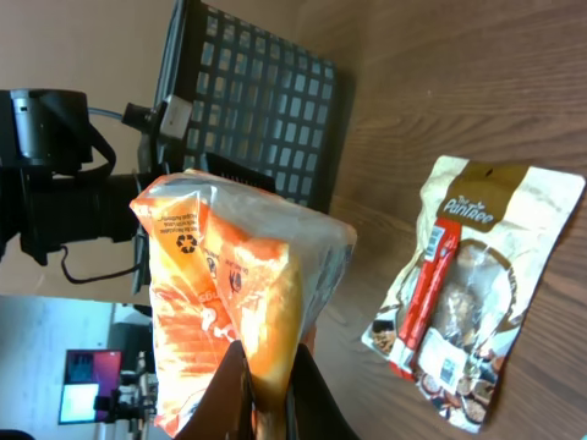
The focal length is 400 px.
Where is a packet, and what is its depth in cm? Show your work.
Pixel: (443, 329)
Edges: (418, 384), (512, 165)
Apparent size = √((512 − 418)² + (384 − 165)²) = 238 px
Actual size ≈ 21.7 cm
Depth = focal length × actual size / apparent size = 400 × 21.7 / 238 = 36.5 cm
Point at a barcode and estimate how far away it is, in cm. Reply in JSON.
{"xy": [438, 231], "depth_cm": 37.2}
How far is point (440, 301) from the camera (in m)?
0.364
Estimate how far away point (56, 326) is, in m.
3.259
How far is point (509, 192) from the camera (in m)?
0.326
